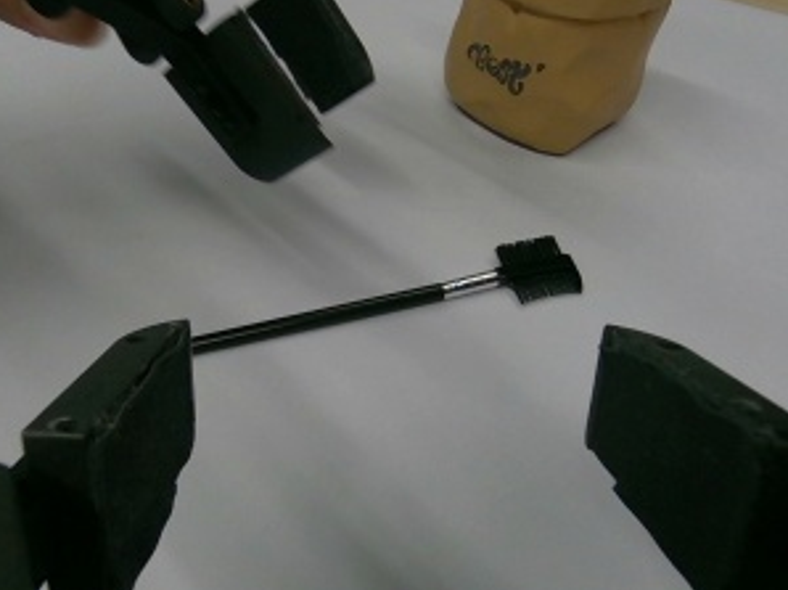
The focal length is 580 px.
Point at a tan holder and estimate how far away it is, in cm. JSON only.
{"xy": [548, 51], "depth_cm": 21.7}
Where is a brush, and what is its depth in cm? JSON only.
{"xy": [535, 271], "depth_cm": 20.4}
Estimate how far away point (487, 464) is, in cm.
16.2
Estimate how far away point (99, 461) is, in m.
0.065
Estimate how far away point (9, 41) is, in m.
0.355
